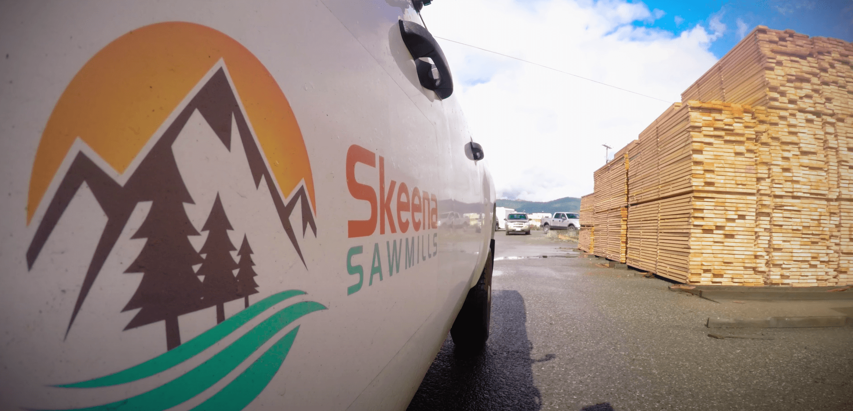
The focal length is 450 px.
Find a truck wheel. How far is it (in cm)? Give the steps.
Location: (474, 314)
Endpoints: (464, 353), (491, 251)
Apparent size = √((491 − 464)² + (353 − 251)²) = 106 px
Physical size ≈ 81.7 cm
Depth = focal length × physical size / apparent size = 450 × 81.7 / 106 = 346.8 cm
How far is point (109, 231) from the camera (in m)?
0.728
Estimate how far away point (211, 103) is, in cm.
84.2
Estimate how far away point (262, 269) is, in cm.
91.8
